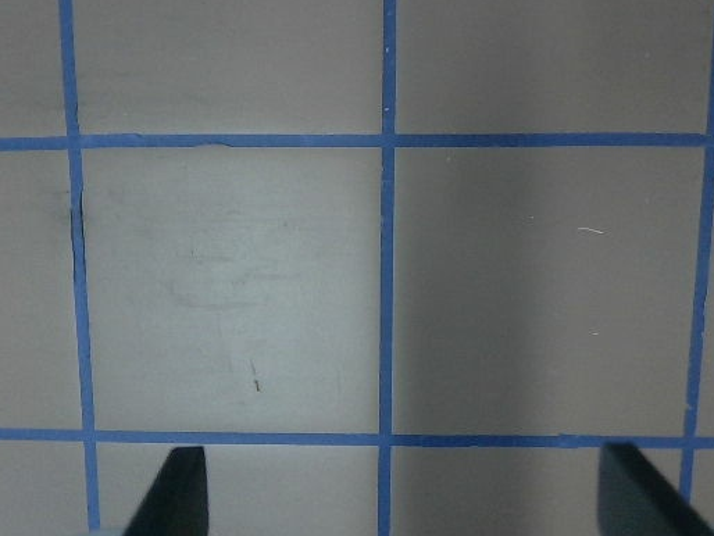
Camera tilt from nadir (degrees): 11 deg
